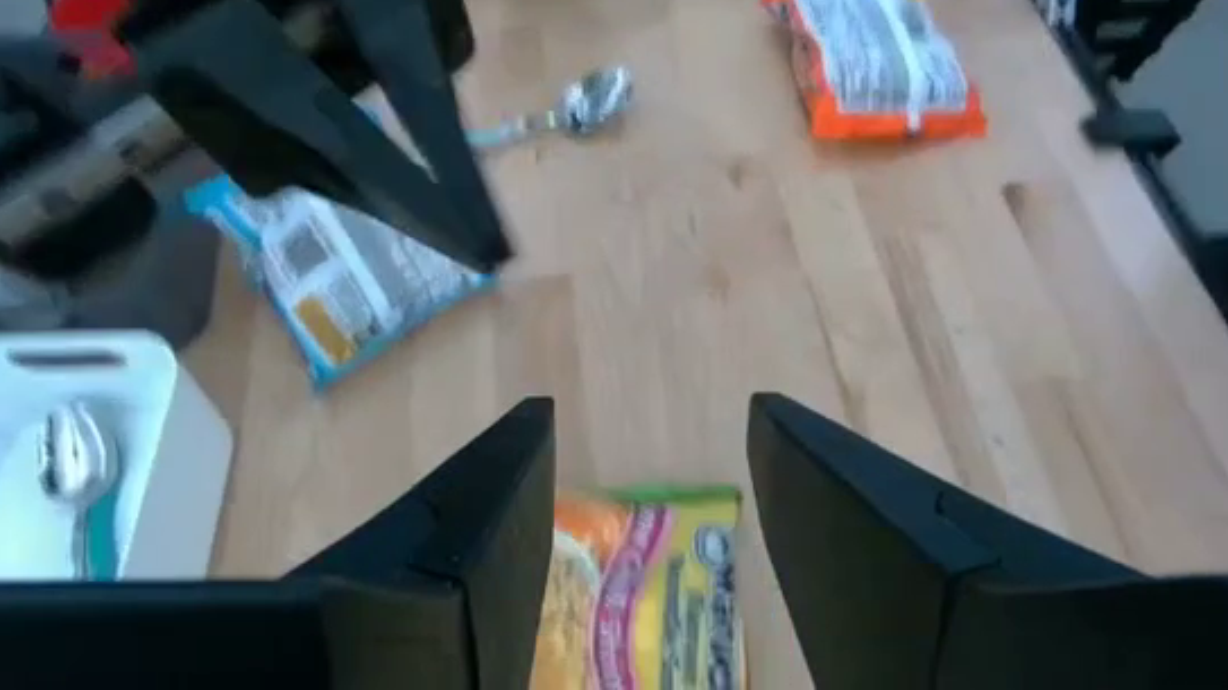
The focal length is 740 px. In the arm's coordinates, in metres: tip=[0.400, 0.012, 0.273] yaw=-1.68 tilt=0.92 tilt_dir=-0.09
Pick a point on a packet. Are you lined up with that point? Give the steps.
Packet: at (641, 578)
Spot straight below the gripper: (614, 639)
Error right in the picture ≈ 0.012 m
Error up in the picture ≈ 0.024 m
Picture right, in the arm's axes = (cos(yaw), sin(yaw)) = (cos(-1.68), sin(-1.68)) = (-0.109, -0.994)
Picture up, in the arm's axes = (-sin(yaw), cos(yaw)) = (0.994, -0.109)
Move = error right · picture right + error up · picture up = 0.012 · (-0.109, -0.994) + 0.024 · (0.994, -0.109) = (0.023, -0.015) m
Target = tip + move = (0.400, 0.012) + (0.023, -0.015) = (0.423, -0.003) m
Distance to move = √(0.023² + (-0.015)²) = 0.027 m
Lined up (within 0.02 m)? 0.027 ≥ 0.02, so no
